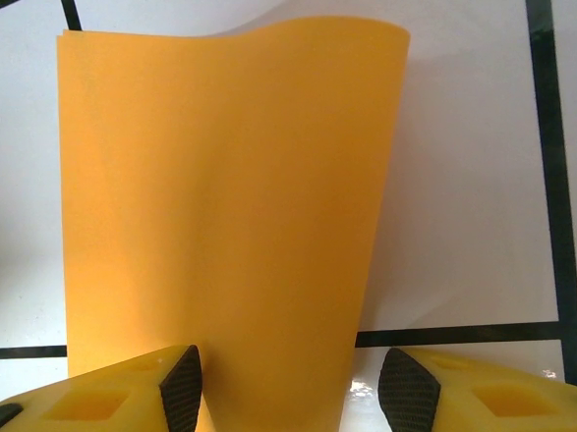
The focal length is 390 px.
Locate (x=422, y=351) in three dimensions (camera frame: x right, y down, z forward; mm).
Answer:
(29, 29, 83)

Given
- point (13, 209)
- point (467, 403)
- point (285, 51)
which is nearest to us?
point (467, 403)

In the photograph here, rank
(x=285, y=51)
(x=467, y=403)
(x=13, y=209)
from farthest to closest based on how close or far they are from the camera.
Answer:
(x=13, y=209)
(x=285, y=51)
(x=467, y=403)

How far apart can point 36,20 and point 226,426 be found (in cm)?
11.7

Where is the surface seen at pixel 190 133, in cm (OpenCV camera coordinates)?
(-2.4, -2.0, 9.3)

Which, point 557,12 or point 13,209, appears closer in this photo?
point 557,12

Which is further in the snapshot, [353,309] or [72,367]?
[72,367]

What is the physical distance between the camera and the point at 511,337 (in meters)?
0.08

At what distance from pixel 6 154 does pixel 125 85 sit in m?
0.05

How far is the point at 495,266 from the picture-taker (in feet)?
0.26

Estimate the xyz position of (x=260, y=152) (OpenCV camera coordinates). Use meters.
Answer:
(-0.006, -0.014, 0.088)

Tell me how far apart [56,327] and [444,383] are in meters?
0.11

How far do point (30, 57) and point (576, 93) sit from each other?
12.6 centimetres

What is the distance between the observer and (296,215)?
0.09m

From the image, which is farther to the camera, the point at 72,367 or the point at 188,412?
the point at 72,367

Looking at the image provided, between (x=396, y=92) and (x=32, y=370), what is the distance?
13.9 centimetres

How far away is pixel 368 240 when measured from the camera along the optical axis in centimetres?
8.5

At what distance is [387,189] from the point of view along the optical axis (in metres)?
0.08

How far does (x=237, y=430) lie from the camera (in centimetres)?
10.1

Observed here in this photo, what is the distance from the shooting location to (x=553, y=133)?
2.81 inches

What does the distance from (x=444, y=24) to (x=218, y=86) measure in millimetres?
49

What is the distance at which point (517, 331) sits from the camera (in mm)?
80

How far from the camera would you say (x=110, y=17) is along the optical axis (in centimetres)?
9.4
